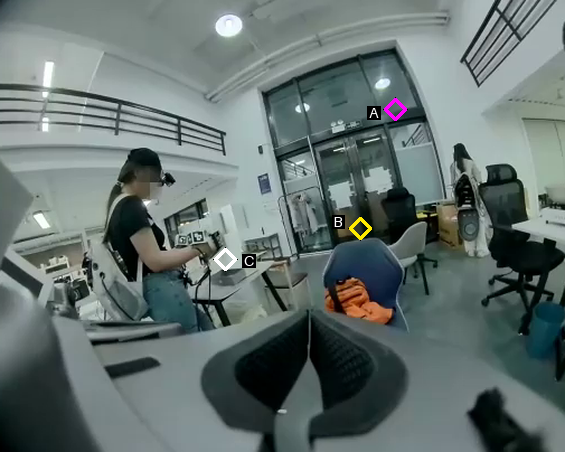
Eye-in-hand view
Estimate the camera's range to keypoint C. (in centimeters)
425
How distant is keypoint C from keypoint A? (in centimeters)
531
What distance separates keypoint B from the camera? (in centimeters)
337
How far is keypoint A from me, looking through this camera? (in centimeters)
271
